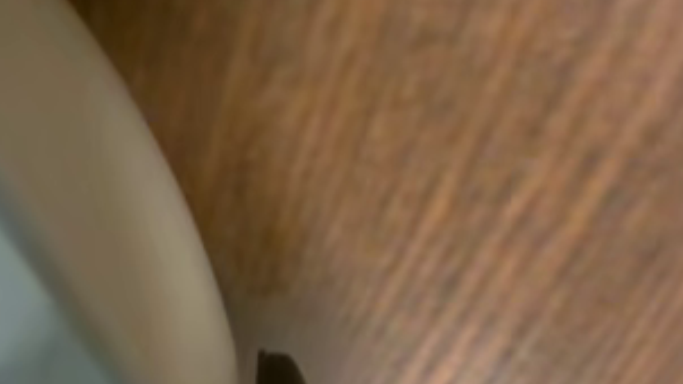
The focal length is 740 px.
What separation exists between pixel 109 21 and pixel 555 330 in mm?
70

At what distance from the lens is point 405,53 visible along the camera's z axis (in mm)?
84

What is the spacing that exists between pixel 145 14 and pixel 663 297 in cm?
7.2

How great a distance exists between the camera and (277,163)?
0.093 metres

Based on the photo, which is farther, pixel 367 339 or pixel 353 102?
pixel 367 339

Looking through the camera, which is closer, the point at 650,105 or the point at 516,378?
the point at 650,105

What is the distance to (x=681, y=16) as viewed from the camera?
0.260 feet

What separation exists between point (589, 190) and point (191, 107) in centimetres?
4.8

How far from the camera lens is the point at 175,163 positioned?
0.311 feet

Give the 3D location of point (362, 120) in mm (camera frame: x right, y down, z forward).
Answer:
(2, -9, 89)

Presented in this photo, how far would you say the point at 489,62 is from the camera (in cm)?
8.3

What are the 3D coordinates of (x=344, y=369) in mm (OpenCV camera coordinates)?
(0, 26, 111)

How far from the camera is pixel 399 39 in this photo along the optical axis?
8.3 centimetres

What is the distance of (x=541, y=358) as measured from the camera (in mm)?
106

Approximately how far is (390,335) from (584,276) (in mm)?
27

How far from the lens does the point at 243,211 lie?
0.098 m

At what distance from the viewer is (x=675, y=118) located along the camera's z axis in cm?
8.5

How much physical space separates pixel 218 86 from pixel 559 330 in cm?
5.5

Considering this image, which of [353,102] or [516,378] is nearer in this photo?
[353,102]

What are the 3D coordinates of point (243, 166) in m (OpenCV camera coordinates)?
(-0.013, -0.003, 0.094)
